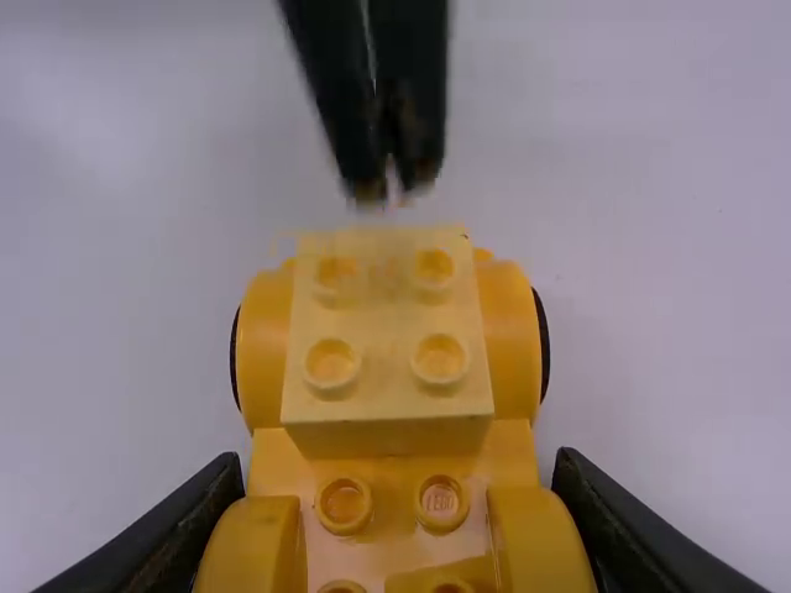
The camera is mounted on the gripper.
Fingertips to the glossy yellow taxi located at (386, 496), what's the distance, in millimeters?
15
